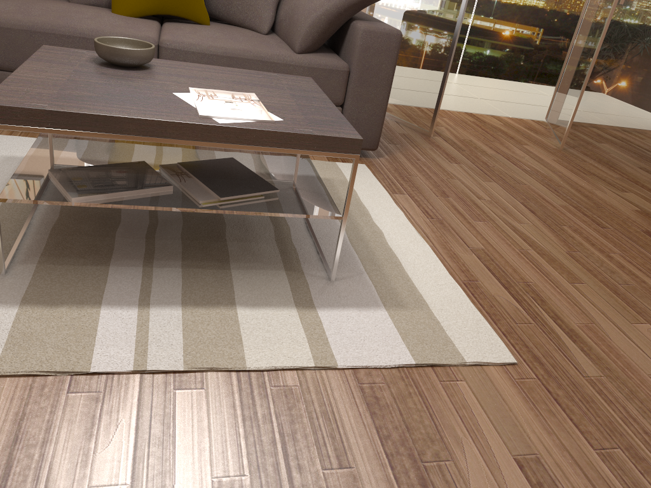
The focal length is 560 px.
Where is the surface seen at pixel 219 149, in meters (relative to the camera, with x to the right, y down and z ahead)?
(-0.45, -0.40, 2.37)

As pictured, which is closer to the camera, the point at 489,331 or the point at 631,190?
the point at 489,331

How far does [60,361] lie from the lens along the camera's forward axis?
1.50 m

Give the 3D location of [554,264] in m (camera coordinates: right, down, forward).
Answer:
(1.03, 0.09, 2.55)

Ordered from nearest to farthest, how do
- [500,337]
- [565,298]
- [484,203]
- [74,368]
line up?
[74,368], [500,337], [565,298], [484,203]

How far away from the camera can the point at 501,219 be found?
9.61 feet

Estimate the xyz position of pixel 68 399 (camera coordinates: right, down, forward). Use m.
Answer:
(-0.64, 0.39, 1.40)

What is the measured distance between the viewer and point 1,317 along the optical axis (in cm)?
161

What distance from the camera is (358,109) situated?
3.25 meters

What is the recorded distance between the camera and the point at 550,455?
150cm

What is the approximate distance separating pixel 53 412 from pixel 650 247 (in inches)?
112

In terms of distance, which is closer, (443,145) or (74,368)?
(74,368)

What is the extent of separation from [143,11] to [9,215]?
5.31 ft

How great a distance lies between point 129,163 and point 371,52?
5.34 feet

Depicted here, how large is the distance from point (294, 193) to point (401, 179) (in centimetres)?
127

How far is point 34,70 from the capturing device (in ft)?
6.27

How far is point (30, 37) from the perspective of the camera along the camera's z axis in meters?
2.70

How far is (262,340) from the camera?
1.71 metres

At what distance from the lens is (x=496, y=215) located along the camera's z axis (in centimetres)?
297

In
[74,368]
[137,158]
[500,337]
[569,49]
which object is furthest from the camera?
[569,49]

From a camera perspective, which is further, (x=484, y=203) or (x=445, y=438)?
(x=484, y=203)

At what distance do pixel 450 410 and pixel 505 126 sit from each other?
12.4ft

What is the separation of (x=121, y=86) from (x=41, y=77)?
25 cm
